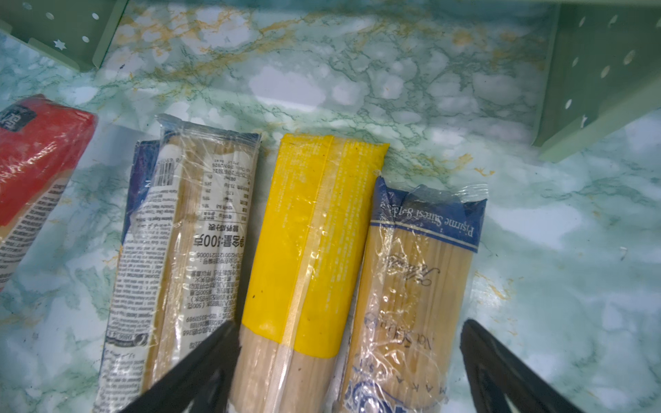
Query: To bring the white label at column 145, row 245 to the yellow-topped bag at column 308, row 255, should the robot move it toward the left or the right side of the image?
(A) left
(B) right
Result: (B) right
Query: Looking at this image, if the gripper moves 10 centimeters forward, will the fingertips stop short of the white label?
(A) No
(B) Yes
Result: (A) No
